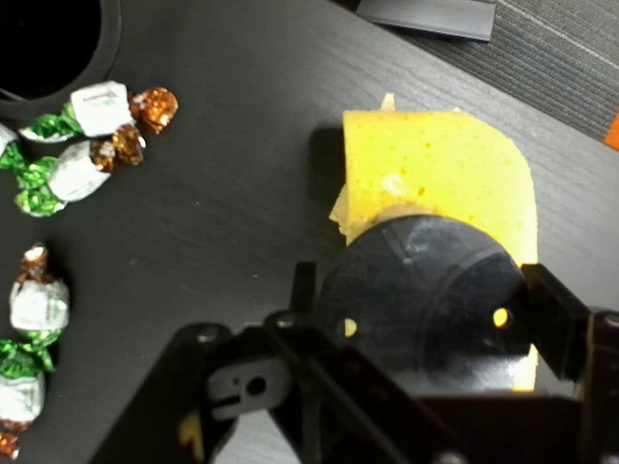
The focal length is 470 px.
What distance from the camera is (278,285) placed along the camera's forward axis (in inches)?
8.95

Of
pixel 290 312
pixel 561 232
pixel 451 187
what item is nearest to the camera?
pixel 290 312

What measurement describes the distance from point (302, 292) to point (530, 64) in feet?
3.390

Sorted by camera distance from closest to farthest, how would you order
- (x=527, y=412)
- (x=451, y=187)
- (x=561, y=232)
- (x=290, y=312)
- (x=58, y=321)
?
(x=527, y=412) < (x=290, y=312) < (x=451, y=187) < (x=58, y=321) < (x=561, y=232)

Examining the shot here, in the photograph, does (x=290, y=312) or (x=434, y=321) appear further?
(x=434, y=321)

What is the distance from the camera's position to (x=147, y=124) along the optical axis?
0.678ft

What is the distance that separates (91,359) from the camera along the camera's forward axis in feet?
0.737

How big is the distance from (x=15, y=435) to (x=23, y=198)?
10.6 centimetres

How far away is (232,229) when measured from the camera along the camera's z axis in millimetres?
222

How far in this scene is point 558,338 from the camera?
0.131 meters

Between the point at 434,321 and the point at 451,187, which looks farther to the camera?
the point at 451,187

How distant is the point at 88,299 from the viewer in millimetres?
221

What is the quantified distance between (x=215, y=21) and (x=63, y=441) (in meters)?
0.206

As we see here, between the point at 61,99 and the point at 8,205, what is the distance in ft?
0.171

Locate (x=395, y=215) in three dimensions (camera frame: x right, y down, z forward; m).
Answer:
(0.033, -0.006, 0.179)

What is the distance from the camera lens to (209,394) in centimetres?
10.1

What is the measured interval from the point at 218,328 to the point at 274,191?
0.373ft

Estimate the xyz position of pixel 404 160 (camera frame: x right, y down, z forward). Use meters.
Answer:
(0.037, -0.028, 0.183)

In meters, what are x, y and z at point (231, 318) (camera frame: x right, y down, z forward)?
(-0.037, 0.042, 0.228)

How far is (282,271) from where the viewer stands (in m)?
0.227

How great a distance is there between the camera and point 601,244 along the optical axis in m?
0.238

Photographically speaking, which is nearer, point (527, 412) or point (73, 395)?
point (527, 412)

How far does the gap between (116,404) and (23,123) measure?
0.438 ft
